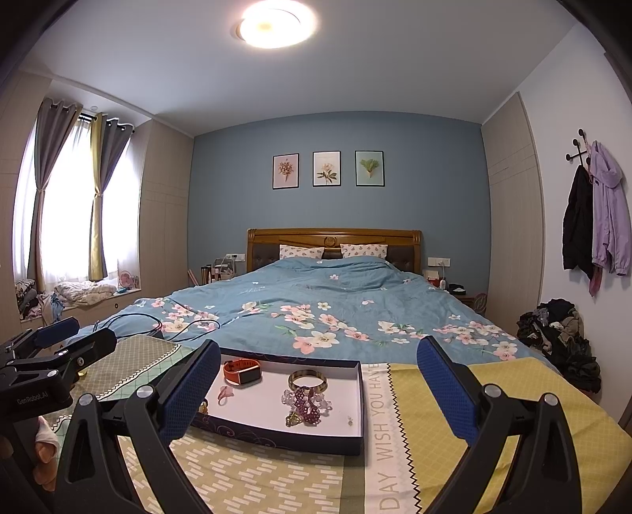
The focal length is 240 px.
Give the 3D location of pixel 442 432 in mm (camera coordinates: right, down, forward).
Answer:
(158, 200, 228)

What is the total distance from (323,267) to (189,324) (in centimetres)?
137.1

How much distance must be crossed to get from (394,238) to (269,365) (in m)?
2.114

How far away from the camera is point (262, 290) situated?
1.238 meters

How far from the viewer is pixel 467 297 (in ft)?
7.133

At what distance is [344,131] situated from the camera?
7.611 feet

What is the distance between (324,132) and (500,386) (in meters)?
2.720

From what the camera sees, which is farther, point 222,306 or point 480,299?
point 480,299

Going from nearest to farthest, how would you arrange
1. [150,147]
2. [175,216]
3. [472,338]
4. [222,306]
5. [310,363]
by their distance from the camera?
[310,363] → [472,338] → [222,306] → [150,147] → [175,216]

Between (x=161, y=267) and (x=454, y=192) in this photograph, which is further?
(x=161, y=267)

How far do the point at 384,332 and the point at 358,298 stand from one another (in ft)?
1.505

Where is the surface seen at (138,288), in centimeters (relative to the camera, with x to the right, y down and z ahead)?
(-188.4, 15.4, 205.5)

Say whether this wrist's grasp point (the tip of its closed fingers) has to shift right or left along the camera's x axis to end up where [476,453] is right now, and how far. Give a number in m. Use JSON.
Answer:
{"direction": "right", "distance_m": 0.037}

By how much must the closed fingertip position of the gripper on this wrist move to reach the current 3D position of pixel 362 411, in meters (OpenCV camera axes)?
(0.054, 0.134, 0.135)

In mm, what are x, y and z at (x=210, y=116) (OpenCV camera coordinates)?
(-1244, -1822, 2188)

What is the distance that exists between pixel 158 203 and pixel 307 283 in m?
2.063

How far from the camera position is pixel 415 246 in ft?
7.372

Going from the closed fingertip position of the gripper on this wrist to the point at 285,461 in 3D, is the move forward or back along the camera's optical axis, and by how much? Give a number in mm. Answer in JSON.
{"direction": "forward", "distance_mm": 74}

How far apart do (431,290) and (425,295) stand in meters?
0.128

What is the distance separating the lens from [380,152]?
89.71 inches

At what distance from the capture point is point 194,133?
8.305ft

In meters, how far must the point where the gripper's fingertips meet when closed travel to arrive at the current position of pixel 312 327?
0.666

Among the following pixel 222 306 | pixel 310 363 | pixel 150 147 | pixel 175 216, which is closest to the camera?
pixel 310 363

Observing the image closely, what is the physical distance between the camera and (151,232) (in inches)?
86.18

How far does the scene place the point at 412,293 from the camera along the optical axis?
1.393 meters

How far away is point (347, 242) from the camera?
2.359m

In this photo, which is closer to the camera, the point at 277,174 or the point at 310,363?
the point at 310,363
